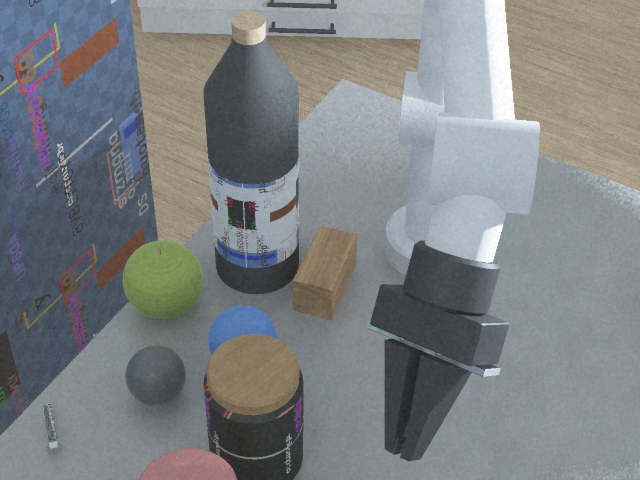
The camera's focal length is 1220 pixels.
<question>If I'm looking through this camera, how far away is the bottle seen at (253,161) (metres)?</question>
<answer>about 1.131 m</answer>
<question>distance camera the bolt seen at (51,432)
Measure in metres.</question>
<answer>about 1.126 m</answer>
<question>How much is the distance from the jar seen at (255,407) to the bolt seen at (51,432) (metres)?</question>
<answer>about 0.237 m</answer>
